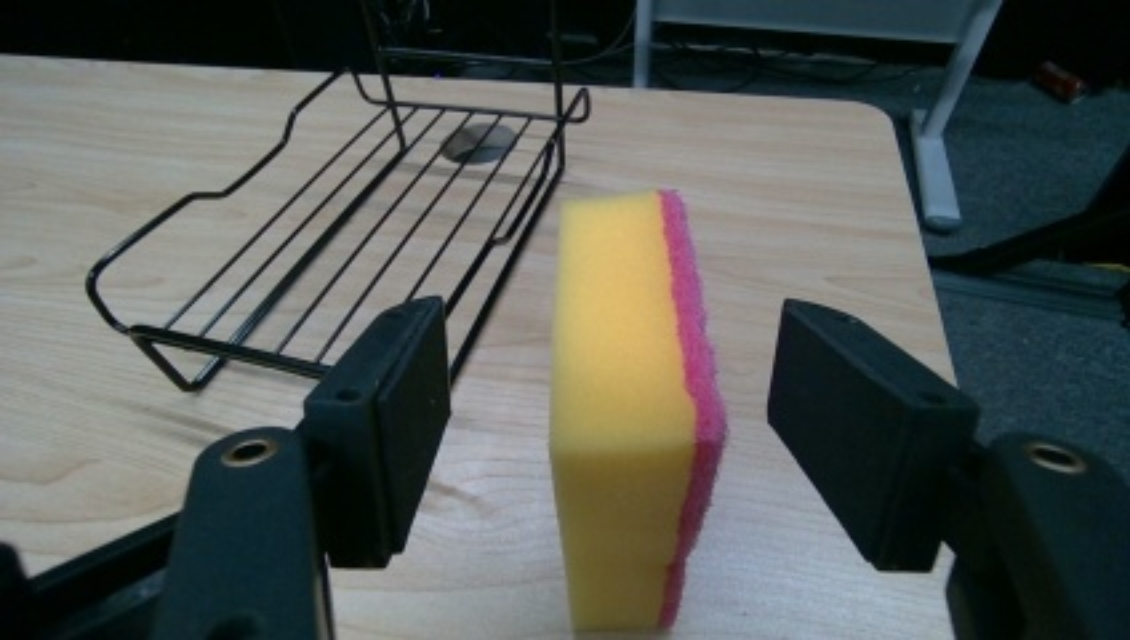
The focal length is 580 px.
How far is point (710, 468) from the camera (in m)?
0.099
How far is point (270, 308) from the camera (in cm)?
27.8
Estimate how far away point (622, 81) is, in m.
1.743
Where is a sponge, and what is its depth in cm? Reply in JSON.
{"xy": [638, 414], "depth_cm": 9.6}
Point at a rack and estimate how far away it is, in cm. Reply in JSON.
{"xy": [425, 180], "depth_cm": 34.2}
